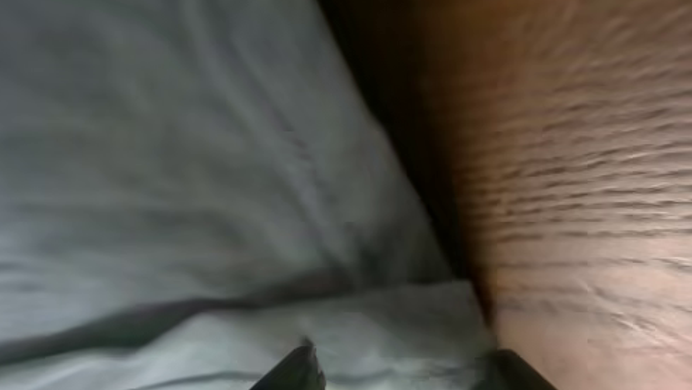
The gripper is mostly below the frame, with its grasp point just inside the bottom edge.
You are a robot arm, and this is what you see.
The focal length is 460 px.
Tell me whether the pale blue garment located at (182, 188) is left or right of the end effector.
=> Left.
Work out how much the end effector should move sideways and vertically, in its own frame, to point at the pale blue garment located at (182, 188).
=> 0.047 m to the left, 0.033 m up.
